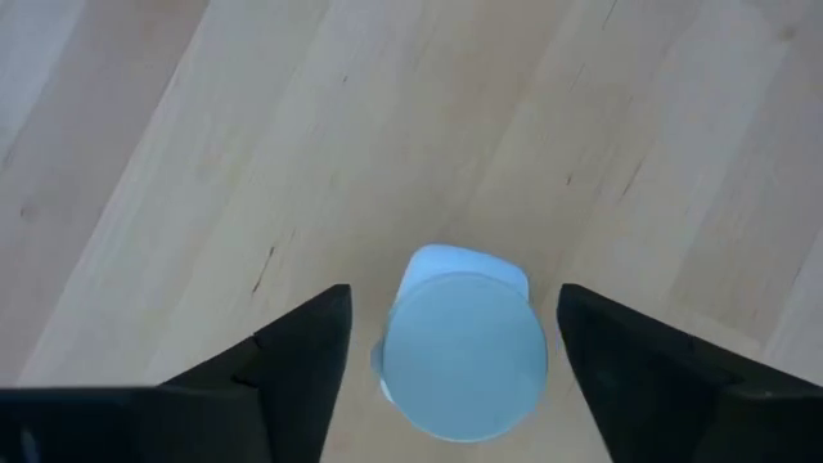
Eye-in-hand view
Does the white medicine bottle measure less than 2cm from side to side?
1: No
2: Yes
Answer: 1: No
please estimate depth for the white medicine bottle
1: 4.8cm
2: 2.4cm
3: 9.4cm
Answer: 3: 9.4cm
